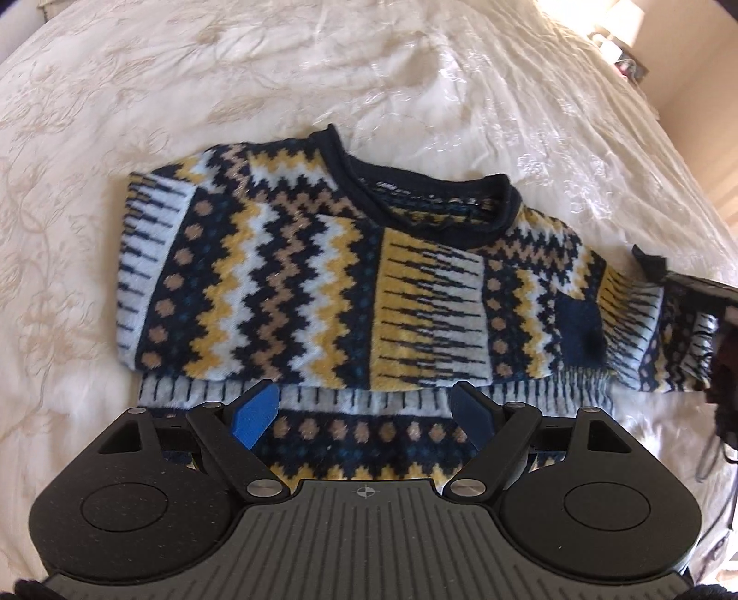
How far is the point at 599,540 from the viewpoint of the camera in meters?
0.039

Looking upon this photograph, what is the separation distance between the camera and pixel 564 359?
257 mm

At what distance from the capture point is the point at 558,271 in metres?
0.292

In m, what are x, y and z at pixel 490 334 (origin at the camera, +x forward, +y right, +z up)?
(0.240, 0.092, -0.019)

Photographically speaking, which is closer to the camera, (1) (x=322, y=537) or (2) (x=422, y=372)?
(1) (x=322, y=537)

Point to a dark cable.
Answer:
(720, 444)

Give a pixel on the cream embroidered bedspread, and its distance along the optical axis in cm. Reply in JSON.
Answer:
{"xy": [323, 69], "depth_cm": 31.4}

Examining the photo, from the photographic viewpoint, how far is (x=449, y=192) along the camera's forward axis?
28.7cm

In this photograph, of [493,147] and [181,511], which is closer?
[181,511]

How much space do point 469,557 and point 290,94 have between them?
0.358 metres

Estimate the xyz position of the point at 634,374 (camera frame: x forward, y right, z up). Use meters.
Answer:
(0.272, 0.280, -0.069)

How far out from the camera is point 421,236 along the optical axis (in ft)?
0.869

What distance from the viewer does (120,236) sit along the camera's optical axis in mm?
198

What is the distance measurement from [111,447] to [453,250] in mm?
246

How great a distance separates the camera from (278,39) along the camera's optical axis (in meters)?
0.324

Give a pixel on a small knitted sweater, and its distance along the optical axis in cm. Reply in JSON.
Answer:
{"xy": [323, 285], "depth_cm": 22.3}

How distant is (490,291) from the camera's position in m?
0.259

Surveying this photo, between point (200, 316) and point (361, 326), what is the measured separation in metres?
0.103

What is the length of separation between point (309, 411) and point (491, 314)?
0.150 meters

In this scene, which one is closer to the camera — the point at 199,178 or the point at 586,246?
the point at 199,178
